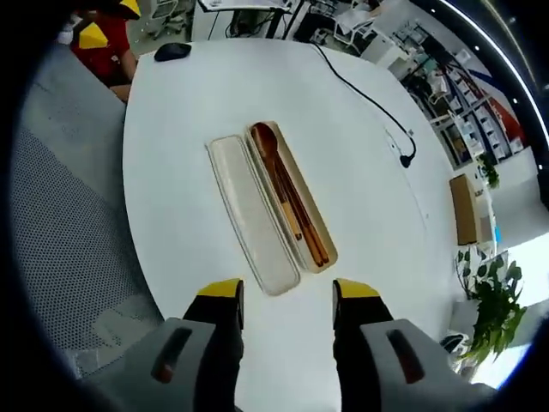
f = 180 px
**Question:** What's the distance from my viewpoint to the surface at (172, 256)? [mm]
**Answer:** 192 mm

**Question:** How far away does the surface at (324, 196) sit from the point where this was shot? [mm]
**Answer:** 291 mm

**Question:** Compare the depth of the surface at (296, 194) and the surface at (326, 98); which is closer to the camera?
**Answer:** the surface at (296, 194)

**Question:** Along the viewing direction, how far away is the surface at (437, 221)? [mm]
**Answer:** 415 mm

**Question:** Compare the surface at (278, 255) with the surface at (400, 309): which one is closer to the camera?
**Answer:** the surface at (278, 255)

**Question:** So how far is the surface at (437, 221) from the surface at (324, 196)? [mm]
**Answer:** 441 mm

